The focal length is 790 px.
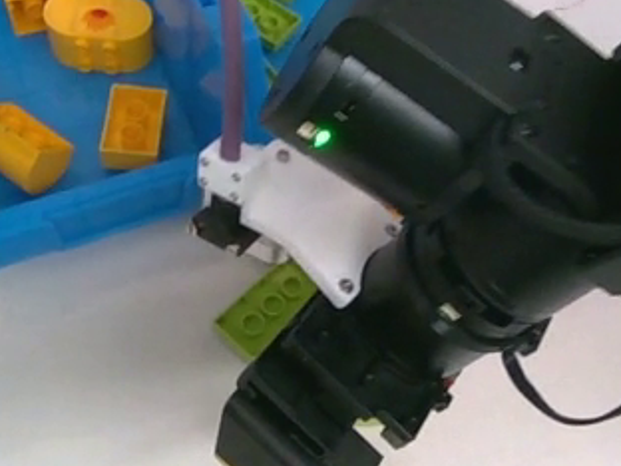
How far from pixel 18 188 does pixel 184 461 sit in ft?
0.60

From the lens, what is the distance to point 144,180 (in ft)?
1.38

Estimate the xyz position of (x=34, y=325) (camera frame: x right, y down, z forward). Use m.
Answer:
(-0.145, 0.049, 0.432)

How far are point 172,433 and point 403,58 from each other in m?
0.28

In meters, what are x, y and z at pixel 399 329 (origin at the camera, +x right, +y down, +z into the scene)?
(0.032, 0.035, 0.279)

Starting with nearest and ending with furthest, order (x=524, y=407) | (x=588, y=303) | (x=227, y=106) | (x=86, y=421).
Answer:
(x=227, y=106), (x=86, y=421), (x=524, y=407), (x=588, y=303)

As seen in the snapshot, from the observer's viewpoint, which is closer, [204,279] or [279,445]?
[279,445]

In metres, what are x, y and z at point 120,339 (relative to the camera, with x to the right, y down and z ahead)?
(-0.101, 0.057, 0.434)

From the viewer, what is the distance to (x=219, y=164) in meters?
0.30

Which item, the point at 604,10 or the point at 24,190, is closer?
the point at 24,190

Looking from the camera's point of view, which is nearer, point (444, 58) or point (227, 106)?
point (444, 58)

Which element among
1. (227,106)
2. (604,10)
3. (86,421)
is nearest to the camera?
(227,106)

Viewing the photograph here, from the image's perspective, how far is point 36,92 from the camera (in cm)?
49.8

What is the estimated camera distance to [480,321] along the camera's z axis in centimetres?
25.5

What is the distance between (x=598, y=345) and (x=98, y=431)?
11.45 inches

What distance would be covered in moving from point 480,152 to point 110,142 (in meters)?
0.31

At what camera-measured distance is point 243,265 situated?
1.517ft

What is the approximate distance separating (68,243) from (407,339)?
8.80 inches

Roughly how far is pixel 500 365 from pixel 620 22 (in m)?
0.32

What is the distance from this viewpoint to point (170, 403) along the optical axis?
1.378 feet

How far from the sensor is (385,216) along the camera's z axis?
0.30 m

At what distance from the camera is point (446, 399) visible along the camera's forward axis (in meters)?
0.30

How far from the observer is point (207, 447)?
0.41 metres
